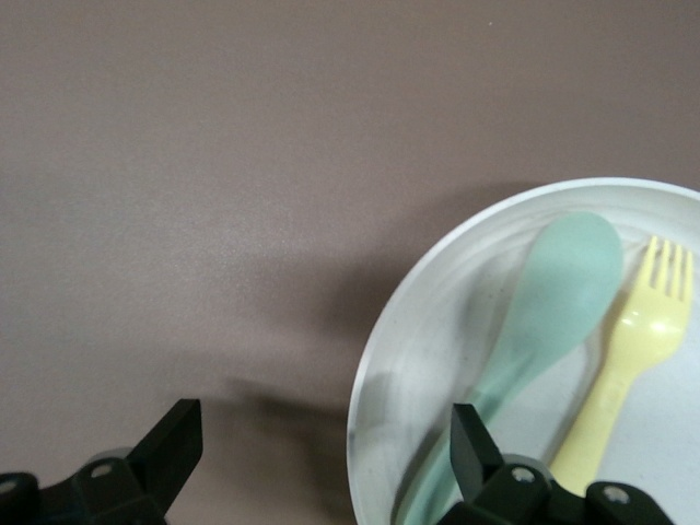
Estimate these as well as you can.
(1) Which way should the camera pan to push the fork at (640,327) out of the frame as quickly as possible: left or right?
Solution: Left.
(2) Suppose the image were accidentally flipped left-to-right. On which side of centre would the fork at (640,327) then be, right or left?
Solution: Left.
